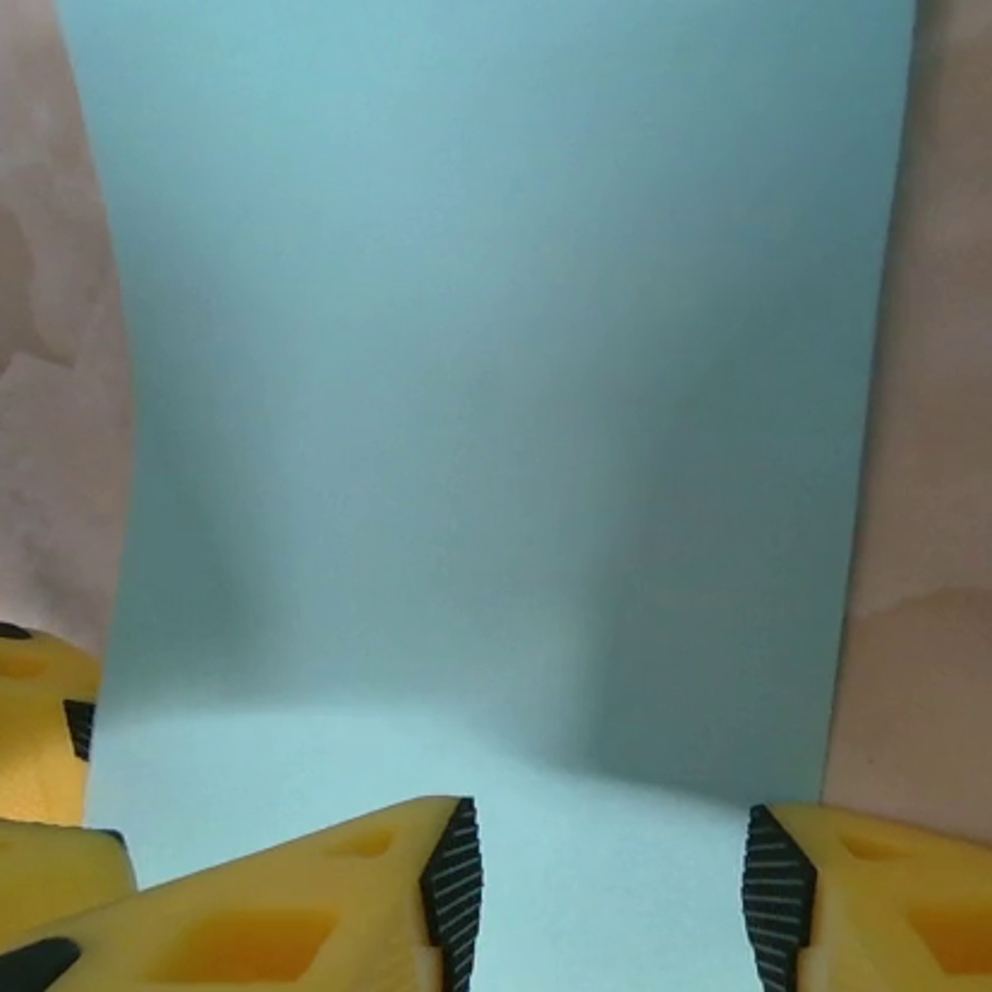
How far left or right should I steer the arm to line up with the paper at pixel (499, 192)?
left: 1.2cm
how far ahead along the gripper direction is the paper at pixel (499, 192)
2.2cm
Up or down in my own frame, to aim at the paper at pixel (499, 192)?
(a) down (b) up
b
